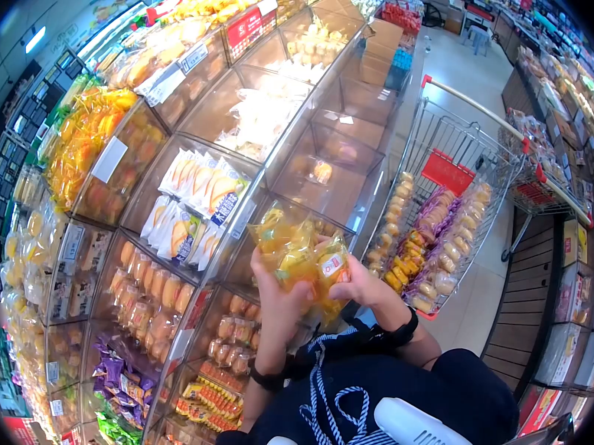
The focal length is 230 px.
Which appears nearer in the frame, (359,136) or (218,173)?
(218,173)

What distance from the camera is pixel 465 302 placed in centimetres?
118.1

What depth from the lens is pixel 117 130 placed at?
35.2cm

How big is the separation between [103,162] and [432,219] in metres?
1.071

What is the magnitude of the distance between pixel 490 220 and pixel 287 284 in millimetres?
849

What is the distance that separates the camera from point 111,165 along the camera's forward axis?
357 millimetres

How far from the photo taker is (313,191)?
35.87 inches

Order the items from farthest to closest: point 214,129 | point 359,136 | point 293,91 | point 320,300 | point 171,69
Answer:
point 359,136
point 293,91
point 214,129
point 171,69
point 320,300

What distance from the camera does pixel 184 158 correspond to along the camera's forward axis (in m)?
0.568

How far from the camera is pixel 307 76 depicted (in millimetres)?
792

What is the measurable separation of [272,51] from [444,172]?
0.892 m

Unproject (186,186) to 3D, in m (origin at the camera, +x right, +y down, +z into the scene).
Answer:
(-0.283, -0.095, 0.534)

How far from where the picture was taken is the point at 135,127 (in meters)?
0.431

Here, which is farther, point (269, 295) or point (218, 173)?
point (218, 173)

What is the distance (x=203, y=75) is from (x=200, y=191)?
361mm

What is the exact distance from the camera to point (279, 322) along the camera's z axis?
10.67 inches

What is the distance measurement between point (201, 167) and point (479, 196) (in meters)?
0.991

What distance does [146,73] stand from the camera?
15.93 inches

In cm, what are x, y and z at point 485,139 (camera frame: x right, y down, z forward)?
(72.0, -32.1, 60.7)

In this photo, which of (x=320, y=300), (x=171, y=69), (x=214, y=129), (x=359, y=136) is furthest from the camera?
(x=359, y=136)

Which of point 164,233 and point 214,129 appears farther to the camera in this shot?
point 214,129

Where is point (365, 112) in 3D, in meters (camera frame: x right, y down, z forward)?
(0.342, -0.546, 1.008)

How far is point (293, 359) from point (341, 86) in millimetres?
1016
